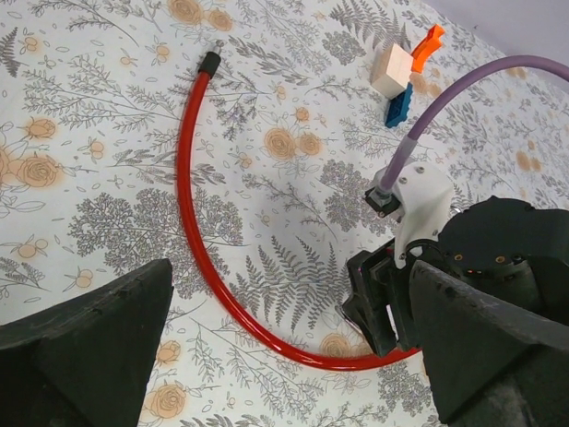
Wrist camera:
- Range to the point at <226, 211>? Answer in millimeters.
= 402
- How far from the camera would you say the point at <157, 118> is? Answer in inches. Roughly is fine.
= 16
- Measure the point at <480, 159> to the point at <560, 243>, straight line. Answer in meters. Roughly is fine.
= 0.49
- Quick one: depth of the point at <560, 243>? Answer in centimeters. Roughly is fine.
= 19
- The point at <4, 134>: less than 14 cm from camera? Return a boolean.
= false
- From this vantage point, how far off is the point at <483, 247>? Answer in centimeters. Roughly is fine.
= 21
